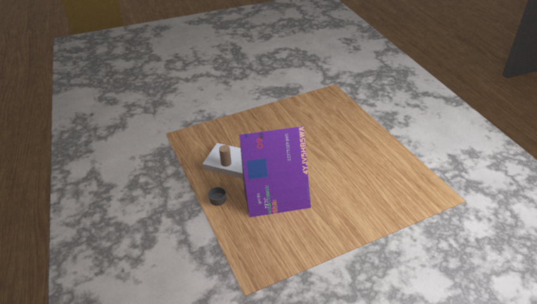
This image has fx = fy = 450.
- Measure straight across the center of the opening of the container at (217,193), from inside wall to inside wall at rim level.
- 28 mm
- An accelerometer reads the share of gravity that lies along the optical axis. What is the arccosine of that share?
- 50°
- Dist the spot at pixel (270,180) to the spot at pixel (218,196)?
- 103 mm
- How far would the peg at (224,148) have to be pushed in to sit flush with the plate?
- 35 mm
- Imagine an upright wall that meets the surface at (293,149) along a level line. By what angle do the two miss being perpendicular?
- 63°
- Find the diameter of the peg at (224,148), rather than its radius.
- 20 mm
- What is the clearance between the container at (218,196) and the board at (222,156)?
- 47 mm
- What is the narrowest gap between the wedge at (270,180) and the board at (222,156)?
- 27 mm
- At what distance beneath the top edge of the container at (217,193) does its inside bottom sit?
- 13 mm
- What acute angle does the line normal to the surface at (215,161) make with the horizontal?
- 90°
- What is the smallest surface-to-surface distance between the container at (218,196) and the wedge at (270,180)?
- 32 mm
